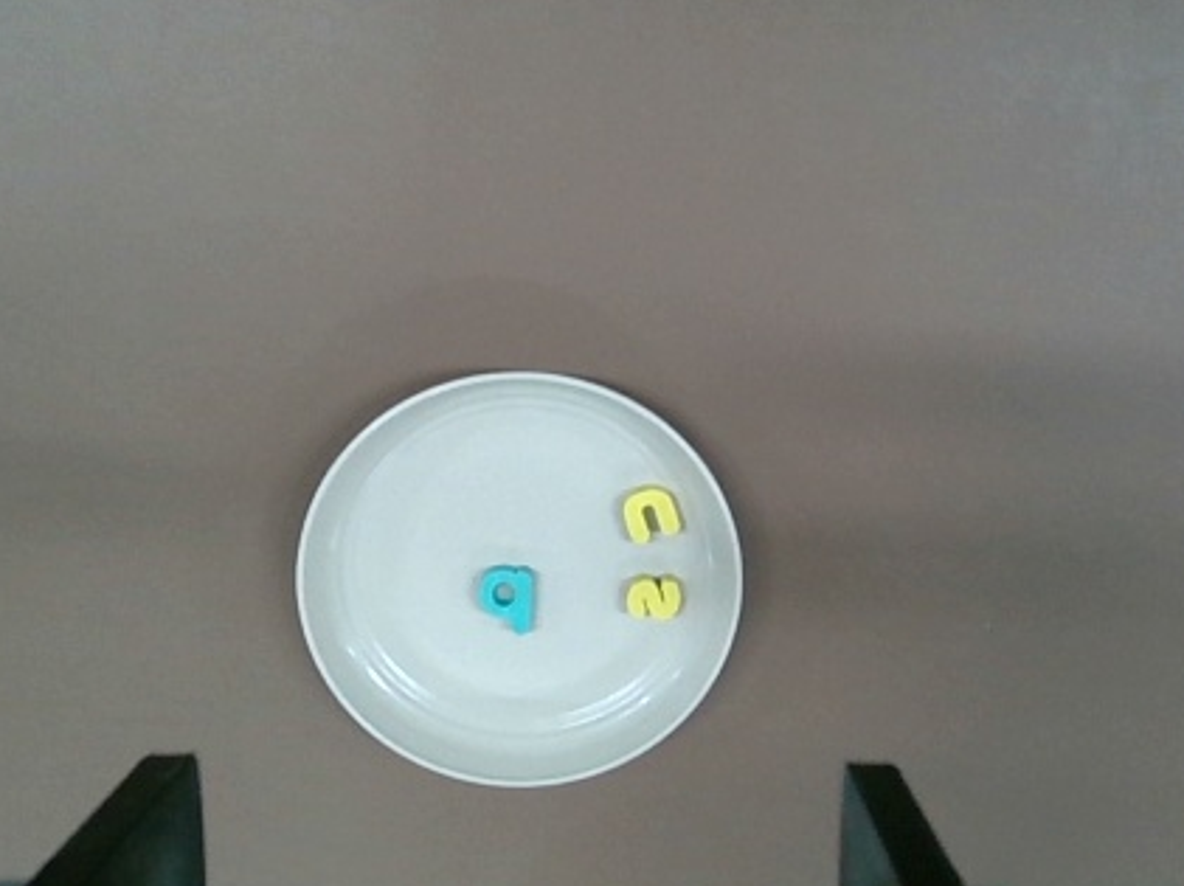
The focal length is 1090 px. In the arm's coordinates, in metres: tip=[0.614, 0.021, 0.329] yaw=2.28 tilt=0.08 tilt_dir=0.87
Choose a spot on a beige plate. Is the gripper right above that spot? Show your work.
Beige plate: at (414, 496)
Where the gripper would land: (560, 387)
Offset right in the picture ≈ -0.067 m
Offset up in the picture ≈ -0.054 m
Picture right, in the arm's axes = (cos(yaw), sin(yaw)) = (cos(2.28), sin(2.28)) = (-0.651, 0.759)
Picture up, in the arm's axes = (-sin(yaw), cos(yaw)) = (-0.759, -0.651)
Move = offset right × picture right + offset up × picture up = -0.067 × (-0.651, 0.759) + (-0.054) × (-0.759, -0.651) = (0.085, -0.016) m
Target = tip + move = (0.614, 0.021) + (0.085, -0.016) = (0.699, 0.005) m
Distance to move = √(0.085² + (-0.016)²) = 0.086 m
Lined up (within 0.02 m)? 0.086 ≥ 0.02, so no
